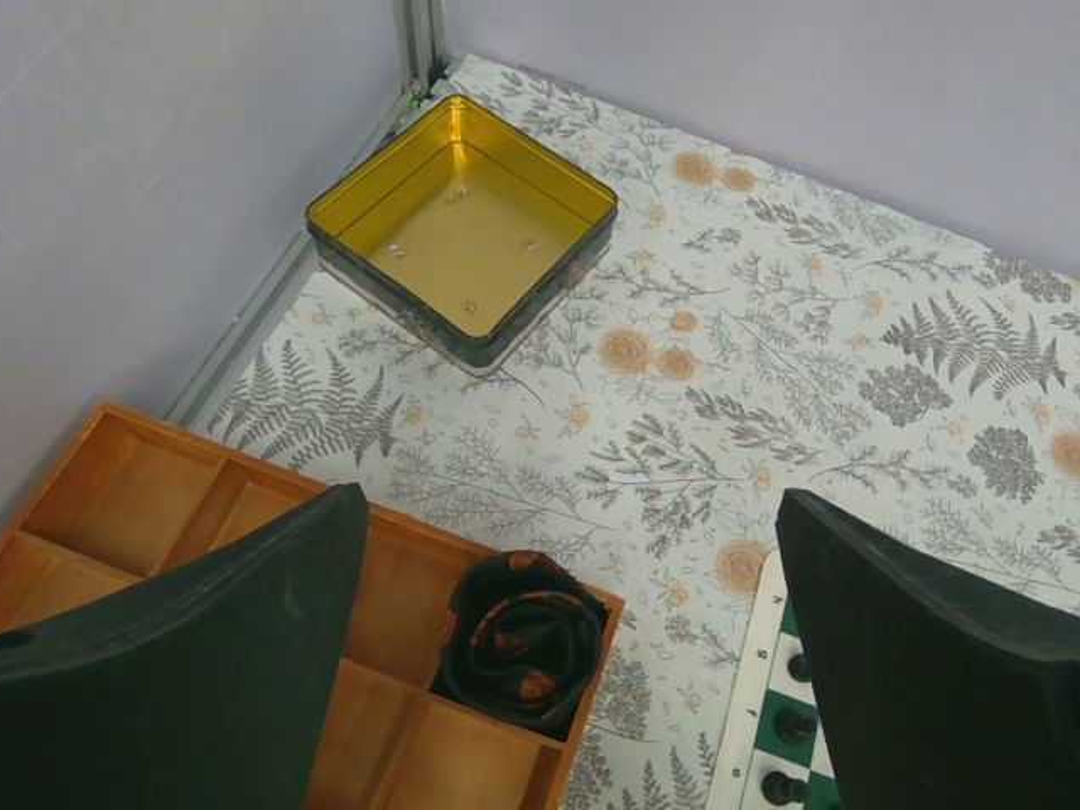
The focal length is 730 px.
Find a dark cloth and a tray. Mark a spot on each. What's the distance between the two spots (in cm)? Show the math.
Dark cloth: at (525, 623), depth ≈ 40.8 cm
Tray: at (459, 228), depth ≈ 58.6 cm
Difference in the image plane ≈ 27.6 cm
Depth difference = 58.6 − 40.8 = 17.8 cm
Straight-line distance = √(difference in the image plane² + depth difference²) = √(27.6² + 17.8²) = 32.8 cm
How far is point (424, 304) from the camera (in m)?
0.493
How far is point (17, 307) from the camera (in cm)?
37.8
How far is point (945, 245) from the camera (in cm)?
63.6
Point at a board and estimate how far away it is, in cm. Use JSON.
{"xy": [753, 751], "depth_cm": 44.0}
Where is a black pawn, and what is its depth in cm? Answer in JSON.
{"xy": [793, 724], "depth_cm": 44.7}
